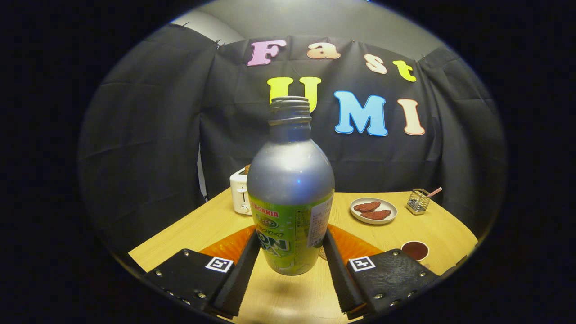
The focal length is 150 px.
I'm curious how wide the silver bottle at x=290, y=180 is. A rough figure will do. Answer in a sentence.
The breadth of the silver bottle at x=290, y=180 is about 6 cm.
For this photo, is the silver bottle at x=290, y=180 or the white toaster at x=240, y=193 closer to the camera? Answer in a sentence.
Out of the silver bottle at x=290, y=180 and the white toaster at x=240, y=193, closest to the camera is the silver bottle.
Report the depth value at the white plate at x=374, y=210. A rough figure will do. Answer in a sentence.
The white plate at x=374, y=210 has a depth from the camera of 48 cm.
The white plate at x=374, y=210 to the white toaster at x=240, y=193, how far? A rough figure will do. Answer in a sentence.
The straight-line distance between the white plate at x=374, y=210 and the white toaster at x=240, y=193 is 49 cm.
